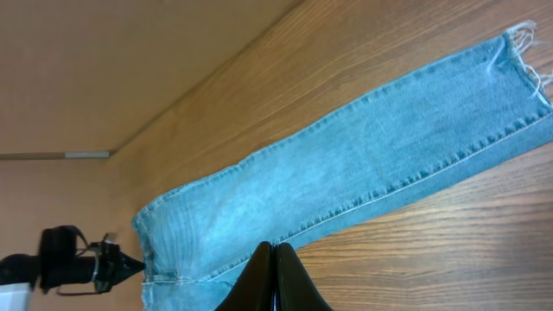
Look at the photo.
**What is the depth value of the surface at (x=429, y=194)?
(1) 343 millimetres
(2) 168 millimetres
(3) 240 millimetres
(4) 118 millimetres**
1

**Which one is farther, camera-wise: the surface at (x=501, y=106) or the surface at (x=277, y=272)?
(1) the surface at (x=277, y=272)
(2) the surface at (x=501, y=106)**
2

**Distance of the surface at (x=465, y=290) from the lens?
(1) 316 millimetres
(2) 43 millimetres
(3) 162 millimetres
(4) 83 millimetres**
1

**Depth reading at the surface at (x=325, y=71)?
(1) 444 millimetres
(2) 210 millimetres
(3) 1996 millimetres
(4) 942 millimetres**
1

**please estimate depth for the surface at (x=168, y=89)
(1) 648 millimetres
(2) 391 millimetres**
1

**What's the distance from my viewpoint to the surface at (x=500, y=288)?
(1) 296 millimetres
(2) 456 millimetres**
1

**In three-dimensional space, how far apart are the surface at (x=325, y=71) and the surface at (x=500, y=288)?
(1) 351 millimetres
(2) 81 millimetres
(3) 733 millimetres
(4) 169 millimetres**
1

